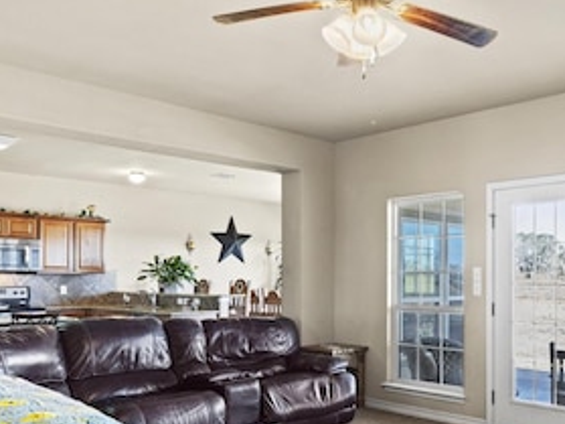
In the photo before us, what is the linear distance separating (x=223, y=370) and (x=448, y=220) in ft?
7.83

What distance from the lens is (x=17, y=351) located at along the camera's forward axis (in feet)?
14.4

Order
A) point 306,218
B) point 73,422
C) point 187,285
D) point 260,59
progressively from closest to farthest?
1. point 73,422
2. point 260,59
3. point 306,218
4. point 187,285

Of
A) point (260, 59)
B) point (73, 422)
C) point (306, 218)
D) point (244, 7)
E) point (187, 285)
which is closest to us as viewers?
point (73, 422)

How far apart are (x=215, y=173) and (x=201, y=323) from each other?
11.8ft

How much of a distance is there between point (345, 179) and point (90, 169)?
149 inches

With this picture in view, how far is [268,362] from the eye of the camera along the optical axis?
17.7 ft

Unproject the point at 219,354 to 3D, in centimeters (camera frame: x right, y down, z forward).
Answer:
(-51, 122, 524)

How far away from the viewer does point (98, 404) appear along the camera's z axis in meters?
4.30

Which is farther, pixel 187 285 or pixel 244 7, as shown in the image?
pixel 187 285

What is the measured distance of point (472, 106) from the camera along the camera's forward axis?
5075 mm

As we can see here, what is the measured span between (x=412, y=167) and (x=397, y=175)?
0.18 metres

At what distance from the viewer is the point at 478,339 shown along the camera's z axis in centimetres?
500

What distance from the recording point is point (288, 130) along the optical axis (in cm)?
617

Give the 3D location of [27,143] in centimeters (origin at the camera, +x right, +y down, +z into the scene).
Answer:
(-258, -67, 700)

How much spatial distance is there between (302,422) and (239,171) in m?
4.35

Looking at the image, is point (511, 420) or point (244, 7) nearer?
point (244, 7)

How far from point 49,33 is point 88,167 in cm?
456

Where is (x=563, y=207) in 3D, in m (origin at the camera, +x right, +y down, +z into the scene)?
(2.22, -0.04, 4.53)

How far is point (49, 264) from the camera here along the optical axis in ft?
29.6

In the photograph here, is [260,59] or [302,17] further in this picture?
[260,59]

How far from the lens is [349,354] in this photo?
573cm

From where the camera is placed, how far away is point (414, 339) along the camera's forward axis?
5.61 m
